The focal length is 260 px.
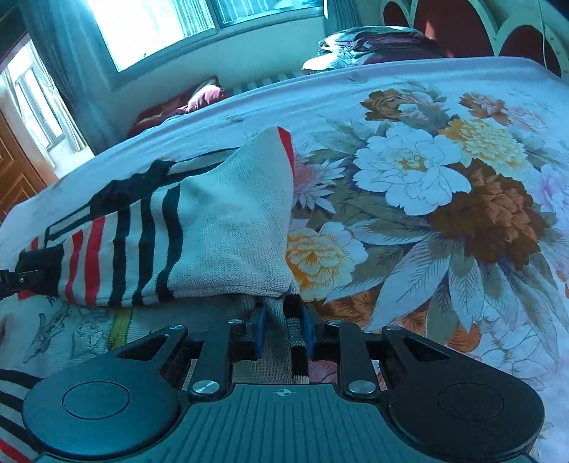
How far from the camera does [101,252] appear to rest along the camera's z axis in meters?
0.221

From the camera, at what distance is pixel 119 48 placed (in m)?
1.258

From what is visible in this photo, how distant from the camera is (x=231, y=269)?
0.160 metres

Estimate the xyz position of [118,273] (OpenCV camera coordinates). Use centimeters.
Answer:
(-15.0, 2.4, 20.5)

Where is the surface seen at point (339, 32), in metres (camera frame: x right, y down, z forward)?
(0.258, -1.020, 0.945)

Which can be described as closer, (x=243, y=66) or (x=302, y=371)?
(x=302, y=371)

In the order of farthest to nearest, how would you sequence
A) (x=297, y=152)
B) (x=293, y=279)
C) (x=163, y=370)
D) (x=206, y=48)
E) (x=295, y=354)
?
(x=206, y=48) > (x=297, y=152) > (x=293, y=279) > (x=295, y=354) > (x=163, y=370)

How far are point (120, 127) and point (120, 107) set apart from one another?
159mm

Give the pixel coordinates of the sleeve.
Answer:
(213, 235)

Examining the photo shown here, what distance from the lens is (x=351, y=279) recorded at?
0.559ft

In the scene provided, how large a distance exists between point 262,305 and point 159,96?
6.418 feet

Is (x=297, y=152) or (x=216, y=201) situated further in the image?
(x=297, y=152)

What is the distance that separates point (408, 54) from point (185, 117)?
0.852 meters

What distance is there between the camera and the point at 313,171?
10.12 inches

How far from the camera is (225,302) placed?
16.9 centimetres

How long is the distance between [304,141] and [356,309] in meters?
0.220

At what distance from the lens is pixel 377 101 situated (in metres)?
0.333

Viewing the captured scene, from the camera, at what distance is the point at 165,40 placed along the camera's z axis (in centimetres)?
135.0
